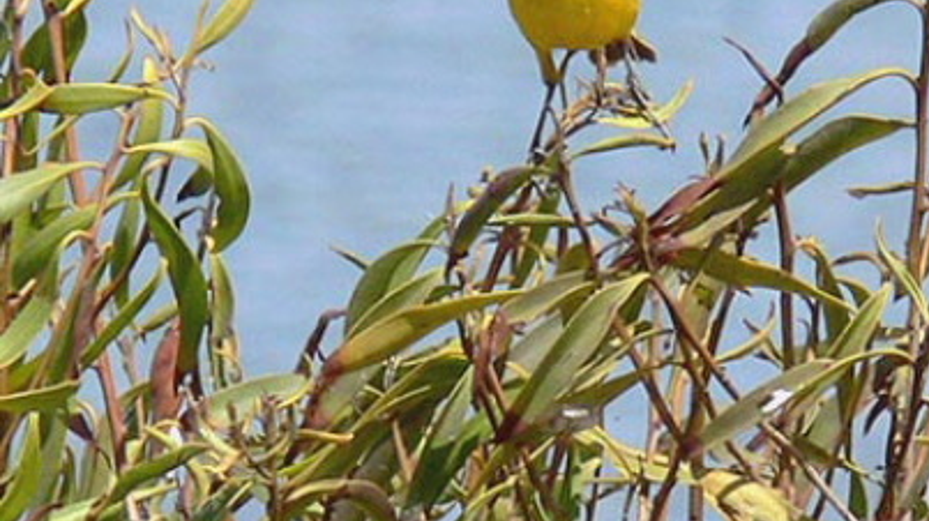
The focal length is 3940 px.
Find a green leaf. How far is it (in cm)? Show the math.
Pixel: (773, 141)
Edges: (688, 220), (897, 68)
Span in the image = √((897 − 688)² + (220 − 68)²) = 258 px
True span ≈ 7.3 cm
Distance = focal length × true span / span in the image = 3940 × 7.3 / 258 = 111.5 cm
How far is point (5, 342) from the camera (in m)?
1.186
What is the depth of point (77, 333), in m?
1.184
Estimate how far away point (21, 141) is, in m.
1.248
